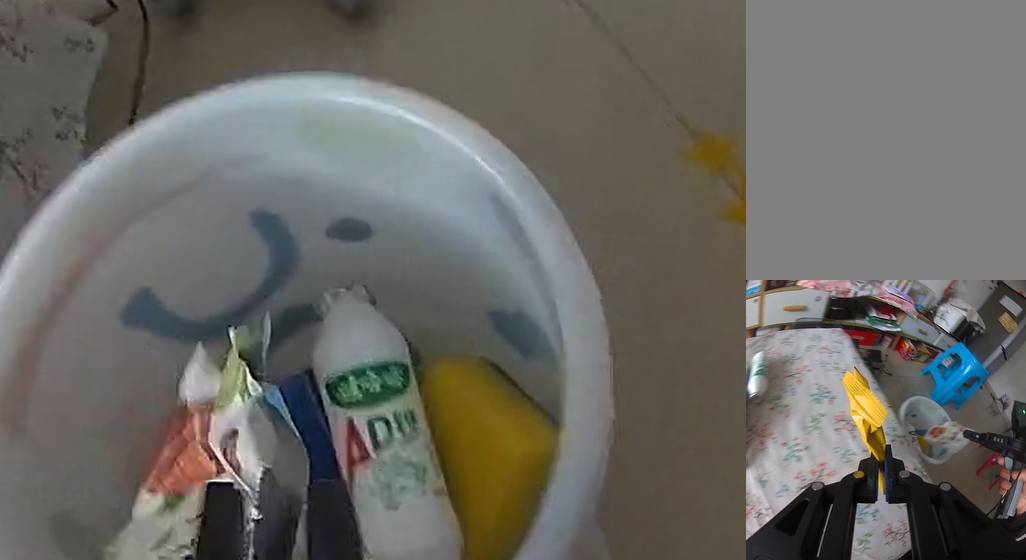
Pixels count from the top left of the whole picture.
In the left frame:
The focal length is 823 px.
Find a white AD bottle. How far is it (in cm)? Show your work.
Position in the image: (386, 441)
Endpoints: (336, 452), (428, 425)
Size in the image = sqrt((428 - 336)**2 + (452 - 425)**2) = 96 px
Actual size ~ 3.4 cm
Distance from the camera = focal length * actual size / size in the image = 823 * 3.4 / 96 = 29.1 cm
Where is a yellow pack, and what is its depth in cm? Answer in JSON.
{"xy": [491, 441], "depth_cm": 28.1}
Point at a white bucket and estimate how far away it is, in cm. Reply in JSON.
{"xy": [33, 322], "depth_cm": 25.7}
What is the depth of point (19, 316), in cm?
25.3
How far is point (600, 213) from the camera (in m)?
0.508
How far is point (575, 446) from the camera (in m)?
0.169
